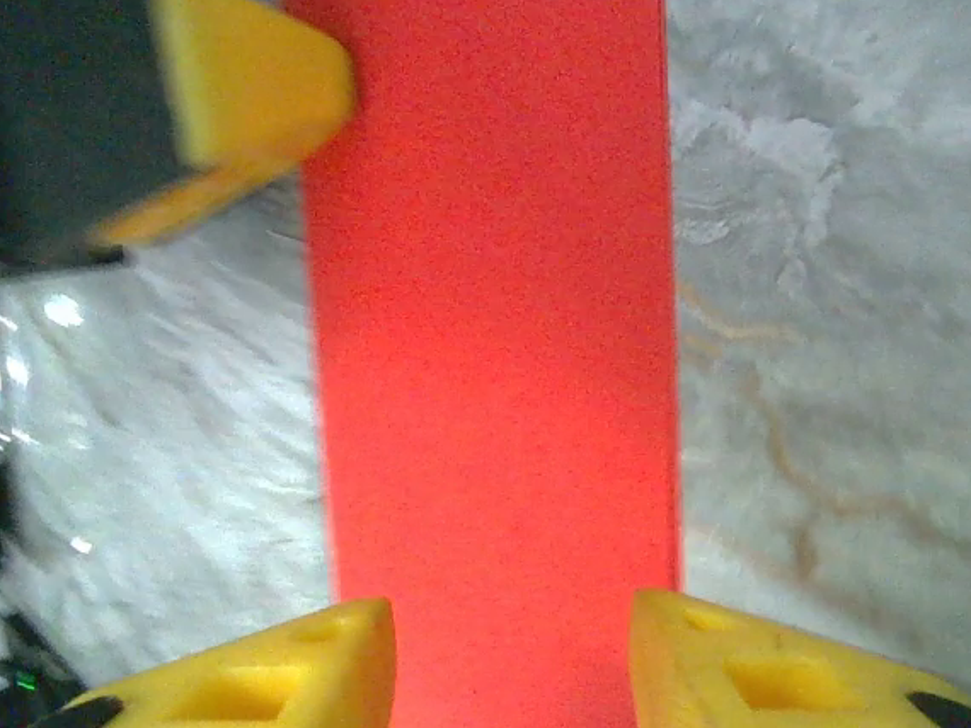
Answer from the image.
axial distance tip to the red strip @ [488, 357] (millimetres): 53
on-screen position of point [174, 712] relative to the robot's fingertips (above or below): below
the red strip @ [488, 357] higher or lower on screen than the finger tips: higher
